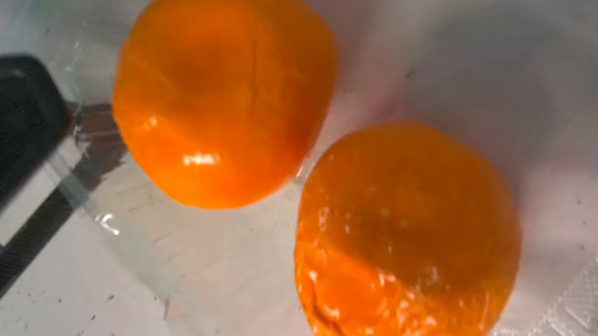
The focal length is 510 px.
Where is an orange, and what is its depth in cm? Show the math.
Location: (406, 216)
Opposite edges: (303, 190), (502, 309)
Apparent span = √((502 − 303)² + (309 − 190)²) = 232 px
Actual span ≈ 5.1 cm
Distance = focal length × actual span / apparent span = 510 × 5.1 / 232 = 11.2 cm
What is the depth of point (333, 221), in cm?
11.5
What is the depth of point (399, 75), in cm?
15.7
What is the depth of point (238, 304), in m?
0.193
